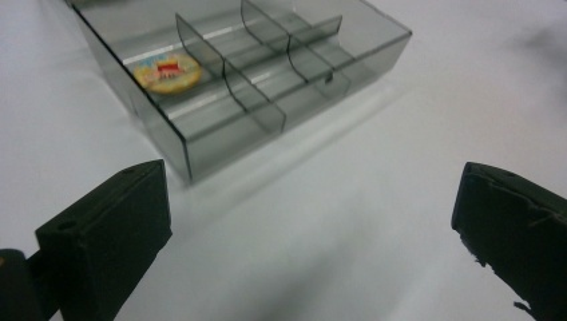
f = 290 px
what depth is the point at (52, 225) at
Report lengths in mm.
56 mm
Of the point at (292, 187) and the point at (35, 28), is the latter farther from the camera? Return a boolean.
True
I need to know: is the point at (347, 197) nearer the camera than the point at (379, 274) is? Return a boolean.
False
What distance separates the point at (52, 225) from the point at (379, 274) (mm)?
141 mm
